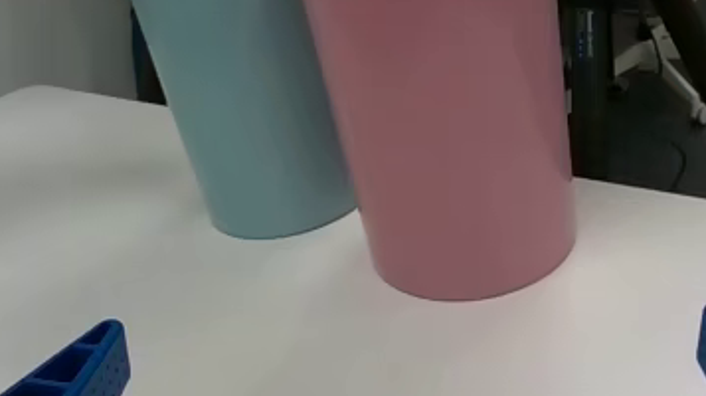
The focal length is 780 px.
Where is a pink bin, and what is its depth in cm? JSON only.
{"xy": [441, 66], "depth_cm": 42.9}
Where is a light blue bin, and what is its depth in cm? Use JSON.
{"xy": [230, 40], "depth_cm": 53.6}
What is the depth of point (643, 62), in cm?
248.7
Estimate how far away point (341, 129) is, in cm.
49.5
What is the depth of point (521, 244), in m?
0.486
